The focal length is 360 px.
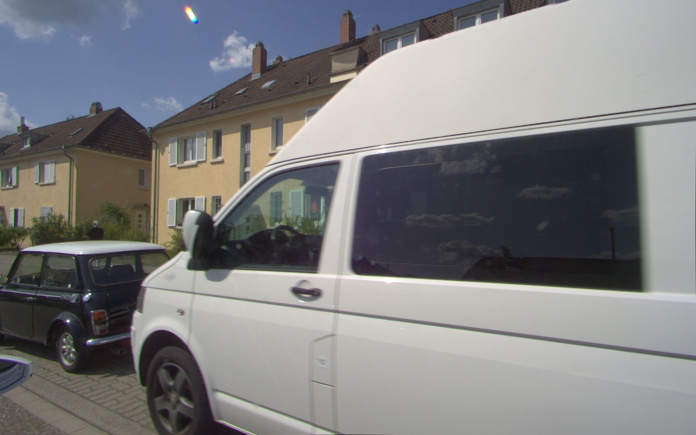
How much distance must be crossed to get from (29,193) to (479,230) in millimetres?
32220

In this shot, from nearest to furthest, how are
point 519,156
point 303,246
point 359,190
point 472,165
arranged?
1. point 519,156
2. point 472,165
3. point 359,190
4. point 303,246

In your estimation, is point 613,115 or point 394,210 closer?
point 613,115

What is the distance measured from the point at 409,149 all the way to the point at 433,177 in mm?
212

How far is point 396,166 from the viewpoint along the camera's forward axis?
177cm

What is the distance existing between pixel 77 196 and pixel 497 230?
2657 cm

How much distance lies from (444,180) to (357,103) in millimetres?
678

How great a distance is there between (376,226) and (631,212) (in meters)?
0.99

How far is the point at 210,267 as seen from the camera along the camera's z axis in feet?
7.38

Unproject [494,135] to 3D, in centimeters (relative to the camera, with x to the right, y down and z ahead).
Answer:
(59, -35, 144)

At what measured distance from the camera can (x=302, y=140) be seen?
2.10m

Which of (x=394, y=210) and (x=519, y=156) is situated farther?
(x=394, y=210)

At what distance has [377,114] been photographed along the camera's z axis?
1881mm

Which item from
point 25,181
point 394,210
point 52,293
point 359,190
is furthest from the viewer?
point 25,181

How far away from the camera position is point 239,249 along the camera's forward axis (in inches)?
89.2

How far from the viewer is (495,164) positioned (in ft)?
4.87

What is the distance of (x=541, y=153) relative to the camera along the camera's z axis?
1.40 m

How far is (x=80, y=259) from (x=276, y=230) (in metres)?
2.90

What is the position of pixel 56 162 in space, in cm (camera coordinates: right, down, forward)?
(-1875, -381, 2284)

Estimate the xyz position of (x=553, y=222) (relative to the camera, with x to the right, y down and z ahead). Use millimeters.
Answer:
(785, -5, 1363)

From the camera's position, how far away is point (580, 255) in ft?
8.75

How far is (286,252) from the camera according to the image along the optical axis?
2268mm

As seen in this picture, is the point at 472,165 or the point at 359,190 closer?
the point at 472,165
